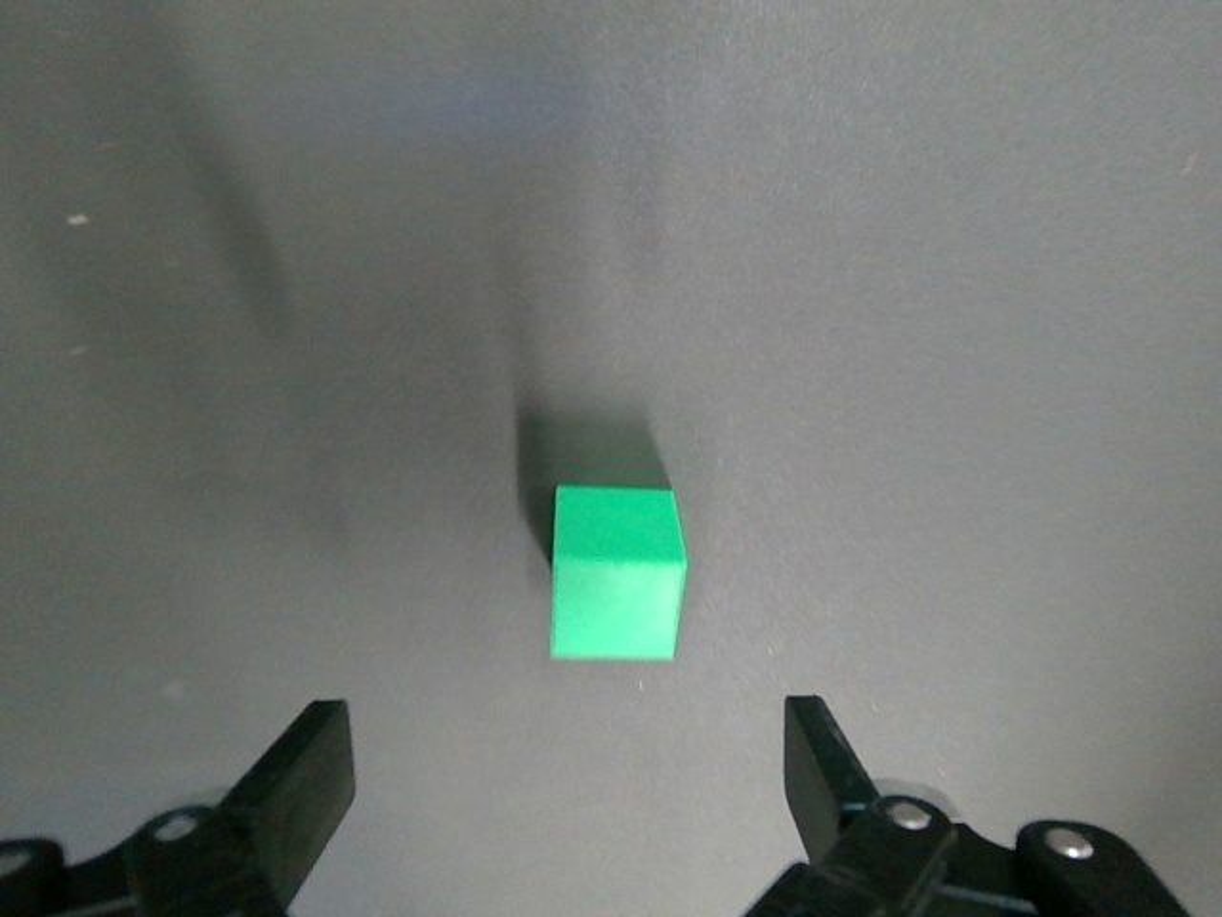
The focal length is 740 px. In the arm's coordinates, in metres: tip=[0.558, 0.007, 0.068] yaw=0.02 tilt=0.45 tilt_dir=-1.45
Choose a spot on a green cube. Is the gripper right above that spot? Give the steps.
Green cube: pixel (617, 549)
Where the gripper would land: (569, 629)
Gap right in the picture ≈ 0.013 m
Gap up in the picture ≈ 0.021 m
Picture right, in the arm's axes = (cos(yaw), sin(yaw)) = (cos(0.02), sin(0.02)) = (1.000, 0.020)
Picture up, in the arm's axes = (-sin(yaw), cos(yaw)) = (-0.020, 1.000)
Move = gap right × picture right + gap up × picture up = 0.013 × (1.000, 0.020) + 0.021 × (-0.020, 1.000) = (0.013, 0.021) m
Target = tip + move = (0.558, 0.007) + (0.013, 0.021) = (0.571, 0.028) m
Distance to move = √(0.013² + 0.021²) = 0.025 m
Lined up (within 0.02 m)? 0.025 ≥ 0.02, so no
